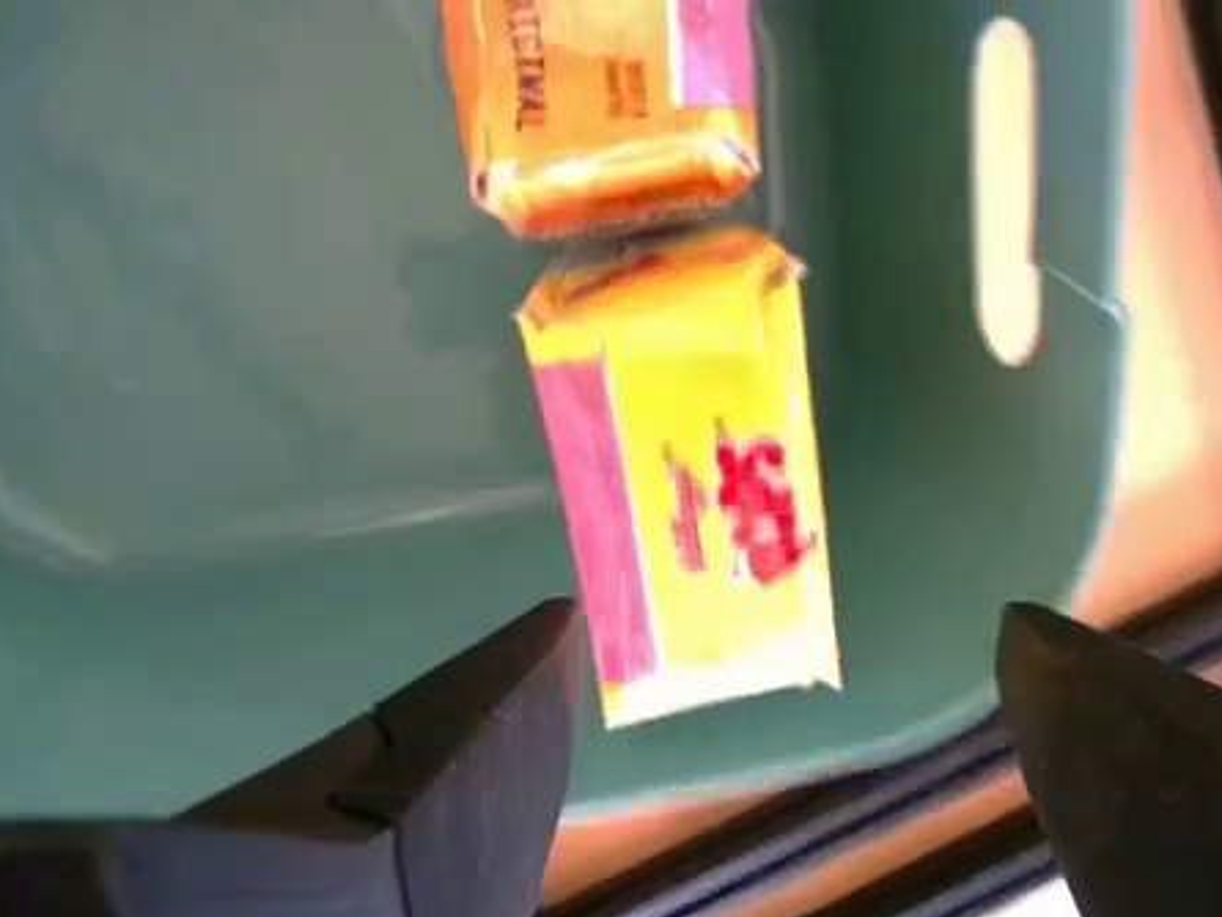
Query: What would you say the width of the yellow cereal box near (660,328) is?
Result: around 3.6 centimetres
Query: Give me the longest visible dimension of the yellow cereal box near (660,328).
Result: around 6.7 centimetres
Query: If I'm looking through this camera, how far away is the orange box near (605,83)?
Result: around 11.1 centimetres
Query: What is the Euclidean distance between the yellow cereal box near (660,328) and the orange box near (605,83)?
Result: around 3.1 centimetres
